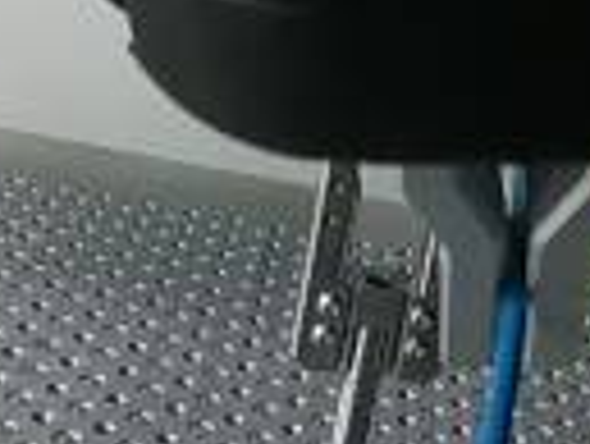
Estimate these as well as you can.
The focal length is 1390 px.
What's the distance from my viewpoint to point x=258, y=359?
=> 51.7 cm.
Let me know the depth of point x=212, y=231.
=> 62.4 cm.
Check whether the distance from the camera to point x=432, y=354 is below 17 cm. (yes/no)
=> No.
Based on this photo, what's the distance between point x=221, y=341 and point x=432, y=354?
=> 24.4 cm.
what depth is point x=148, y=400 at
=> 47.5 cm.
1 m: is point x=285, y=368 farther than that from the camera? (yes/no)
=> No.
